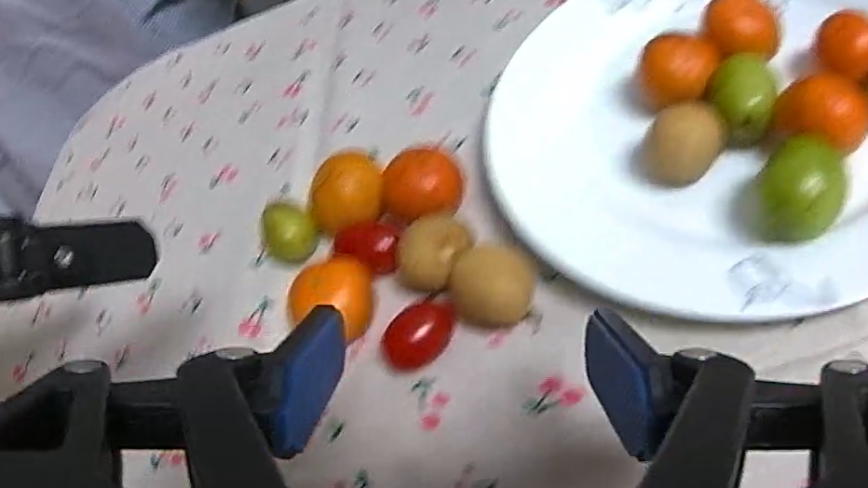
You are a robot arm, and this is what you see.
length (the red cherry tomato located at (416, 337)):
3 cm
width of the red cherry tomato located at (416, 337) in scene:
2 cm
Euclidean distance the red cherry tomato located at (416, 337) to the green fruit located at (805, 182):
13 cm
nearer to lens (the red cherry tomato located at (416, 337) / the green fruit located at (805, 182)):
the green fruit
